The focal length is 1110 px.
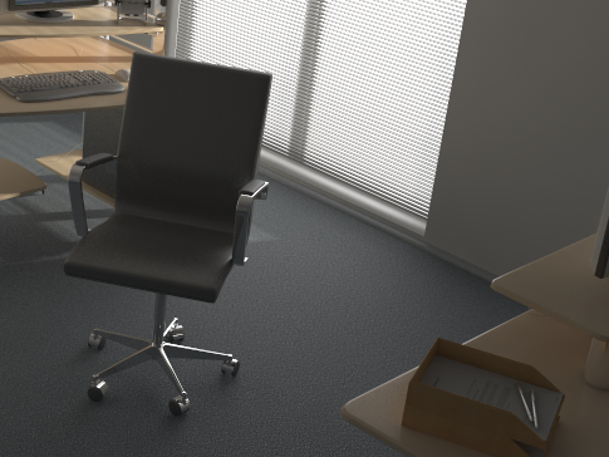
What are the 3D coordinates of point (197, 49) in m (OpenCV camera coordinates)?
(-0.58, -0.98, 6.03)

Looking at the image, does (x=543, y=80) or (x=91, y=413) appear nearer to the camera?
(x=91, y=413)

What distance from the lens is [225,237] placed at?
3.81 m

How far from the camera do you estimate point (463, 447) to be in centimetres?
244

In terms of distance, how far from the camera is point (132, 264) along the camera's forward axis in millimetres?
3436

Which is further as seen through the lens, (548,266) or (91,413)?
(91,413)

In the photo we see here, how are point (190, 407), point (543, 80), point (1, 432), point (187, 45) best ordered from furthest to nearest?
point (187, 45)
point (543, 80)
point (190, 407)
point (1, 432)

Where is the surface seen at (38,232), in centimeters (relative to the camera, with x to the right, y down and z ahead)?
(-115, 2, 479)

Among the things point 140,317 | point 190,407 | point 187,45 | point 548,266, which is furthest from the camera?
point 187,45

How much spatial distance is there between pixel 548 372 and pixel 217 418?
4.28 feet

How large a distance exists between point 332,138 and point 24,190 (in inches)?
65.2

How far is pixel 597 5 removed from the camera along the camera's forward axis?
4303mm

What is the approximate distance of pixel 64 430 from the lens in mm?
3530

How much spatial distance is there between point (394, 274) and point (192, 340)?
1110mm

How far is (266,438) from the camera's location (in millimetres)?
3632

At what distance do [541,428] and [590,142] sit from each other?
228cm

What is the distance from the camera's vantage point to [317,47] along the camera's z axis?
18.3ft

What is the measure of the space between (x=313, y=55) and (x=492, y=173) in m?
1.17

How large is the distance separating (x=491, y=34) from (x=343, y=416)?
2.57 m

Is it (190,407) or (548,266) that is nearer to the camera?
(548,266)

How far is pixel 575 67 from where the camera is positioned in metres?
4.43

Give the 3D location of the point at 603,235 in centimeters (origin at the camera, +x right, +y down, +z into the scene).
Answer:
(74, 2, 281)

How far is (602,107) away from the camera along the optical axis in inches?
173
